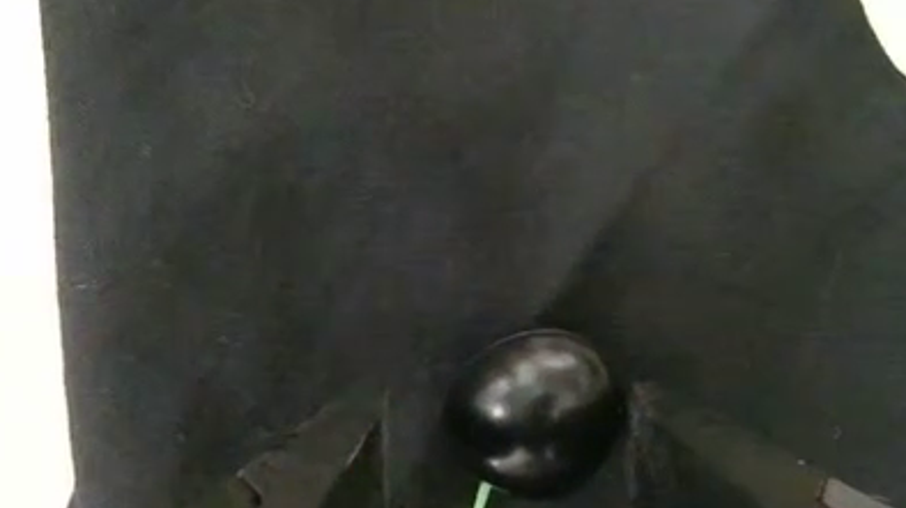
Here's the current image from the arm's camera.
Query: Is the dark ball too wide to fit in a gripper that opens to 0.05 m? (yes/no)
Result: no
Query: Which way, right or left, should the dark ball be shifted to be centred horizontally in the image?
Result: left
